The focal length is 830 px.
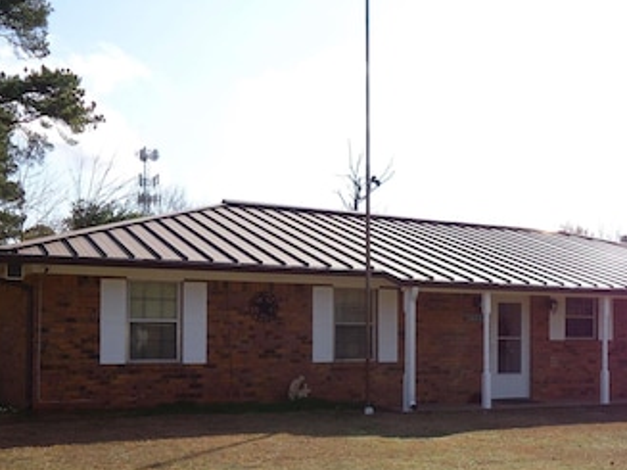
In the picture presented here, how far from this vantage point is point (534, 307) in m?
15.7

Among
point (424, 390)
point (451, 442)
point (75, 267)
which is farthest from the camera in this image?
point (424, 390)

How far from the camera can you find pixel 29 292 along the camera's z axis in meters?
12.0

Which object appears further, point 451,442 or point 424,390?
point 424,390

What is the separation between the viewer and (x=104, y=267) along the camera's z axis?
39.5ft

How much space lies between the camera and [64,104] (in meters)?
31.9

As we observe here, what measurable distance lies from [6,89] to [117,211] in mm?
6257

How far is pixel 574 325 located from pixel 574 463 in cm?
808

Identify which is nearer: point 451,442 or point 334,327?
point 451,442

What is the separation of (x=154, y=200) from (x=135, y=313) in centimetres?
3250

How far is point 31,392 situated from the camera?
1185 cm

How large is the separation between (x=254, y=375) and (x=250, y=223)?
3.51 m

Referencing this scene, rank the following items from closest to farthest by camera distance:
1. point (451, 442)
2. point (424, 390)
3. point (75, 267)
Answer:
1. point (451, 442)
2. point (75, 267)
3. point (424, 390)

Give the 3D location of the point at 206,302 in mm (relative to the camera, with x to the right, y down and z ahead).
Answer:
(-1662, 1053, 12877)

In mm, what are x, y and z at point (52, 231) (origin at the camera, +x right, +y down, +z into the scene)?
(-11054, -104, 35739)

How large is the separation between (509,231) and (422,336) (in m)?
6.91

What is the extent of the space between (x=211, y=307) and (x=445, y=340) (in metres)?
4.35

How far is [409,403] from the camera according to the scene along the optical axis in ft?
44.1

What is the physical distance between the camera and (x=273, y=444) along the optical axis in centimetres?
949

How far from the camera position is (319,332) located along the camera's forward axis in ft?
44.7

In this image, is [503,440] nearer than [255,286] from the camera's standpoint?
Yes

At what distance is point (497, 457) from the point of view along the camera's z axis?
871cm

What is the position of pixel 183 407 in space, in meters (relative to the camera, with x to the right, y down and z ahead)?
(-1.97, 2.61, 12.38)
